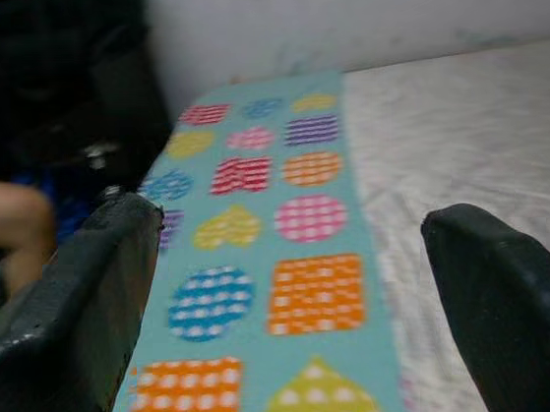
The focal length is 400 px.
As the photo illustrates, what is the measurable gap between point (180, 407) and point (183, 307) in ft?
0.516

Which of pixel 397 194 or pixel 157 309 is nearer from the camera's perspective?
pixel 157 309

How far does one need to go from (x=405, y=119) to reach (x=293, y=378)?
0.682 m

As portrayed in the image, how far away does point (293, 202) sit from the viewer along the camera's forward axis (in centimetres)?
76.5

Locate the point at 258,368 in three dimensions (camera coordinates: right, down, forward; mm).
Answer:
(-21, 201, 500)

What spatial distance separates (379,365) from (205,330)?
23.6 centimetres

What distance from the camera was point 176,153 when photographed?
3.304ft

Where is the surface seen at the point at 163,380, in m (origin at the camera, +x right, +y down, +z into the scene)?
(-0.142, 0.222, 0.512)

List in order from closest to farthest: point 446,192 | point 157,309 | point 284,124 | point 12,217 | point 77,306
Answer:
point 77,306, point 157,309, point 446,192, point 12,217, point 284,124

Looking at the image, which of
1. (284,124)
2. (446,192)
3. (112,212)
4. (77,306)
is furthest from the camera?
(284,124)

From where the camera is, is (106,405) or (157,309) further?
(157,309)

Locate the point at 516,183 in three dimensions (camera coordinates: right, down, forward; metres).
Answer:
(0.408, -0.038, 0.691)

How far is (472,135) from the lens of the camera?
0.845 meters

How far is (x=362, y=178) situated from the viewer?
0.788 metres

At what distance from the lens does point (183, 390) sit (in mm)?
495

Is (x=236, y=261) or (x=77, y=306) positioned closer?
(x=77, y=306)

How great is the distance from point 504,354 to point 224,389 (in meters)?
0.465

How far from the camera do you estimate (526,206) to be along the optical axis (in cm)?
63.9

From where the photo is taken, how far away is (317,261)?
63.3 centimetres

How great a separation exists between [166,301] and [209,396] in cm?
18.5

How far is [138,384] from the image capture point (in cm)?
51.1

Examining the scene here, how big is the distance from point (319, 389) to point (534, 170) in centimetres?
54.3

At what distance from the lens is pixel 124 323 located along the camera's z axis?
0.077 meters
